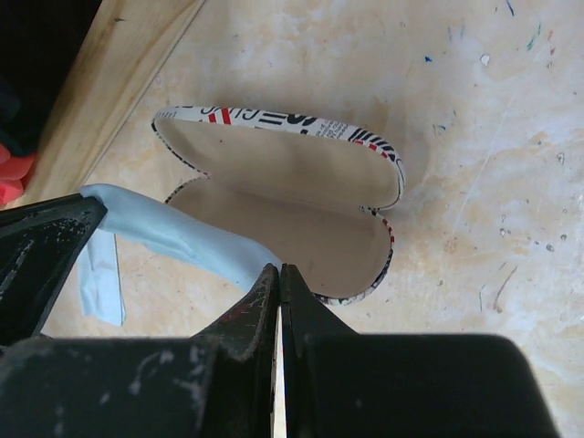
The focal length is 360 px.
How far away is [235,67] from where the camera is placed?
0.23 m

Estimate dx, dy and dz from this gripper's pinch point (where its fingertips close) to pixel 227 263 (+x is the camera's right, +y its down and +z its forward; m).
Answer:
(-0.026, -0.001, 0.016)

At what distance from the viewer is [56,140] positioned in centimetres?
27.5

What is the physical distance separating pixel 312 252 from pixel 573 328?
0.13 meters

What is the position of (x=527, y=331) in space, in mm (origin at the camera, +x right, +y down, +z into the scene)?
(122, 57, 182)

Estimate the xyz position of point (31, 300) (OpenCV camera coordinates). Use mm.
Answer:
(-128, 39, 173)

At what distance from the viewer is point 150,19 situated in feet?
0.73

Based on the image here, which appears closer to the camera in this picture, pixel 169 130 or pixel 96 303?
pixel 169 130

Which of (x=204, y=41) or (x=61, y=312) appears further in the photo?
(x=61, y=312)

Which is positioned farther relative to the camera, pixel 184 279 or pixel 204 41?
pixel 184 279

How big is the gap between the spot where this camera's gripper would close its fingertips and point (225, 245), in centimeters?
3.4

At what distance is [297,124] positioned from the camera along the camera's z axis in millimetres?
167

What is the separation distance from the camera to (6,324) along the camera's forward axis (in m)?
0.17

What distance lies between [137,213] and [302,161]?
101 mm

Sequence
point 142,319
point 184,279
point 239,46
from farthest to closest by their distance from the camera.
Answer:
point 142,319 → point 184,279 → point 239,46

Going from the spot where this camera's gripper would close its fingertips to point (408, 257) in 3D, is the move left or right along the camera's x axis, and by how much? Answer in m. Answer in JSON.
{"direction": "right", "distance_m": 0.071}

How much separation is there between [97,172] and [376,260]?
28.7cm

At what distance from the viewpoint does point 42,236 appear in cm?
17.1

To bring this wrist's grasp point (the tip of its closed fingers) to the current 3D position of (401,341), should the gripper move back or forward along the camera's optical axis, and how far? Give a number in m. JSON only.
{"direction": "back", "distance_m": 0.115}

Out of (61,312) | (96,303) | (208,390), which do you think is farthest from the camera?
(61,312)

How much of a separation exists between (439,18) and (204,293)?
0.25 meters

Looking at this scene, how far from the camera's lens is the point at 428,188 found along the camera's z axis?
191mm

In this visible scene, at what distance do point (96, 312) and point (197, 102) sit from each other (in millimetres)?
281

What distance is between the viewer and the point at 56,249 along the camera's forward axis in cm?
17.8

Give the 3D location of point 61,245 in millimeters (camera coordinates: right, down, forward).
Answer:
(-117, 12, 180)

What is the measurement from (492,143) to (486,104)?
19mm

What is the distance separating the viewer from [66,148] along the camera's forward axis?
0.947 feet
